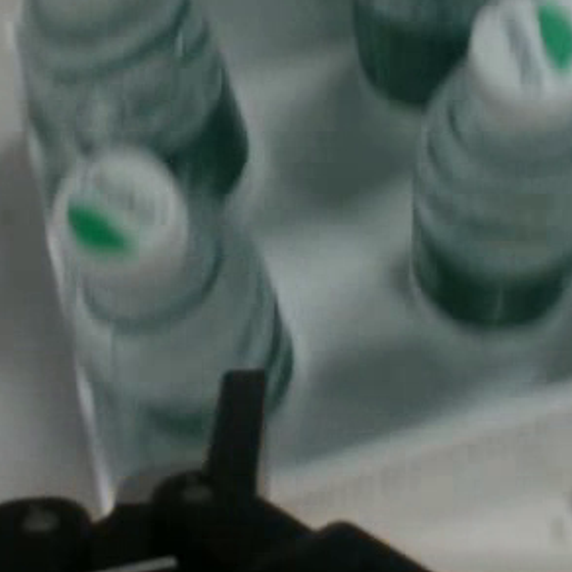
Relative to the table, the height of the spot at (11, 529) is 0.34 meters.
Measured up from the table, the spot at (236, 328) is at 0.13 meters.
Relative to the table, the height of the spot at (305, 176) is 0.00 meters.
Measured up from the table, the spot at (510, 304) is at 0.08 meters.
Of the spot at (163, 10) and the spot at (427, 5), the spot at (163, 10) is higher.
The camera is 0.46 meters above the table.
